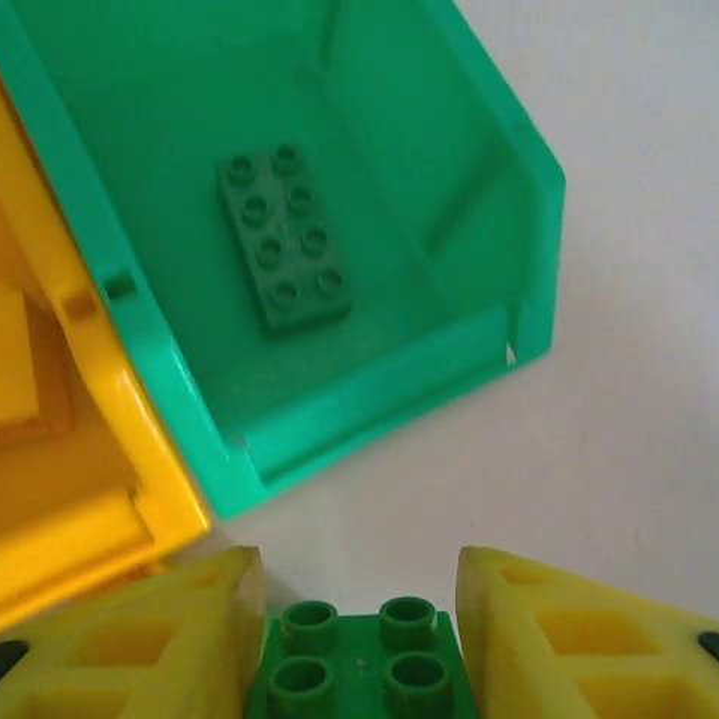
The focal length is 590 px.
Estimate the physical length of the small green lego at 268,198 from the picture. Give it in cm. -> 6.4 centimeters.
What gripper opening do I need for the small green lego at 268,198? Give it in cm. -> 3.1 centimeters.
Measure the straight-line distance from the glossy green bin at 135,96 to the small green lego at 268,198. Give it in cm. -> 7.5 centimeters.
